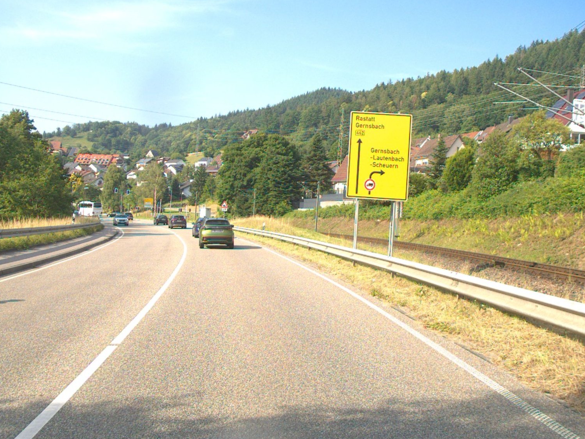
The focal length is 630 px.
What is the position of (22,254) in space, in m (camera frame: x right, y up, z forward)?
(-9.34, -1.17, 21.36)

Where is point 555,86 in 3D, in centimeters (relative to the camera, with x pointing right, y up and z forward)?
(1114, 539, 2704)

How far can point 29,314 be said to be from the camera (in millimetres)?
9832

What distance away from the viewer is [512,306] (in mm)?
7964

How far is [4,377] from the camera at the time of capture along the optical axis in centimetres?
598

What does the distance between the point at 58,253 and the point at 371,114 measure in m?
12.8

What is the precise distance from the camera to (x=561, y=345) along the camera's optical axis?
22.3 ft

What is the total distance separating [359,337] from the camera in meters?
8.31

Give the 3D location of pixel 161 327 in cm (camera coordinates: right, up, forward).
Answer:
(-187, -147, 887)

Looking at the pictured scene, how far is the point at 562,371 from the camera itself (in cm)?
604

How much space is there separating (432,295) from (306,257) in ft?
41.7

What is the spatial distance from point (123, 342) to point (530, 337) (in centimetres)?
488

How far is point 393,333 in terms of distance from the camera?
8570 mm

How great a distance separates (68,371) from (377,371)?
3155 millimetres

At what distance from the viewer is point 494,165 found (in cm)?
5397

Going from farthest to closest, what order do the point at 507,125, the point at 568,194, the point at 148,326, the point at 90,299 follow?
the point at 507,125 → the point at 568,194 → the point at 90,299 → the point at 148,326

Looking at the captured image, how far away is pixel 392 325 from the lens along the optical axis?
30.3ft

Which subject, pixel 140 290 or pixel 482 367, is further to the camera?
pixel 140 290

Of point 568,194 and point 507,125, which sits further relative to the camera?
point 507,125

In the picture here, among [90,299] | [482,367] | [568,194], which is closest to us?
[482,367]

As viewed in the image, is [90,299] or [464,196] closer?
[90,299]

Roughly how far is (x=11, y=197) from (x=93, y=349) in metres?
54.1

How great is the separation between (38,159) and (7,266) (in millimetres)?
35946
